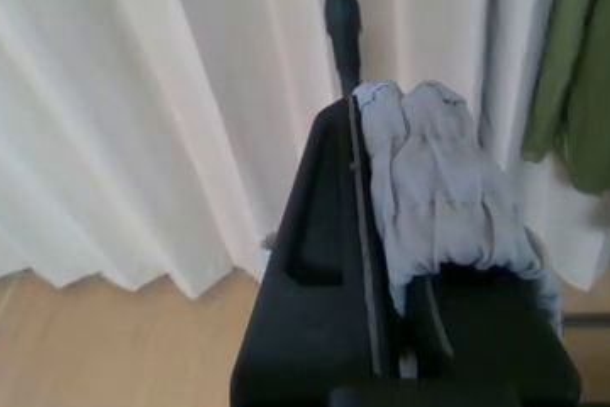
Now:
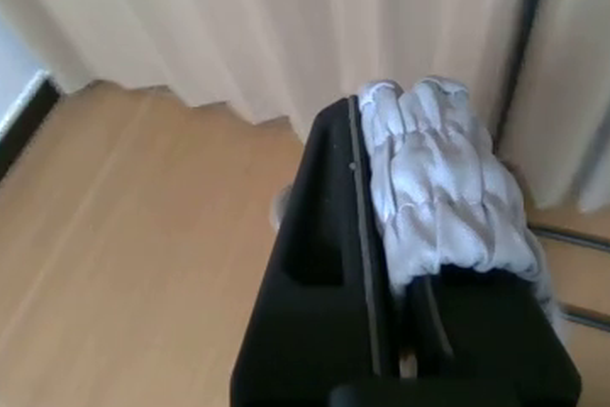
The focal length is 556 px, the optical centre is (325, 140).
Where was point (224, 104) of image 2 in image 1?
[97, 275]
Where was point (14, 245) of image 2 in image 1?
out of view
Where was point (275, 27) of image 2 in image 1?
[127, 177]
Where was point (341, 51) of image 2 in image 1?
[206, 187]
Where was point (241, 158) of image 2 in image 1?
[125, 327]
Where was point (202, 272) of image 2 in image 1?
out of view
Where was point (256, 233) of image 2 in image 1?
out of view
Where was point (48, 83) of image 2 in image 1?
out of view
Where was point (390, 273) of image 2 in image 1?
on the gripper
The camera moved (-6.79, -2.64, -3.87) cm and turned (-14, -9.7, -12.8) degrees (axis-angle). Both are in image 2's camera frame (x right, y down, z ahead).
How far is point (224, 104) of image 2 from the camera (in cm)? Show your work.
In image 1: (97, 275)
Lens distortion: small
Corrected for the turn = (97, 275) rotated by (14, 9.7, 12.8) degrees = (196, 94)
Parallax in x = 196 − 224 = -28 px
Pixels from centre = 196 − 325 = -129 px
Depth = (focal length × move right − pixels from centre × move ahead) ÷ parallax = (556 × (-6.79) − (-129) × (-3.87)) ÷ (-28) = (-3775.24 − 499.23) ÷ (-28) = -4274.47 ÷ (-28) = 152.7 cm
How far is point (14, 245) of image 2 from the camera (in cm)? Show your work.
In image 1: out of view, so can't triangulate
Depth ≈ 141.8 cm
